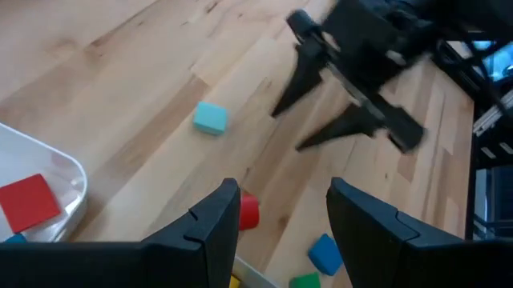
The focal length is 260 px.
Query: Would light from a torch held at the blue block at 325,257 have to travel right or left across the picture to reach the light-blue block at 211,117?
Result: left
Query: After mirroring the image left-to-right, would the light-blue block at 211,117 sit to the right or left of the blue block at 325,257?
Result: right
Query: Suppose the gripper picks items starting from the bottom of the frame and working up. Which of the blue block at 325,257 or the light-blue block at 211,117 does it pick first?
Result: the blue block
Query: Cropping in from just one edge, from which edge, top or bottom, would the blue block at 325,257 survive longer than the light-blue block at 211,117?
Result: top
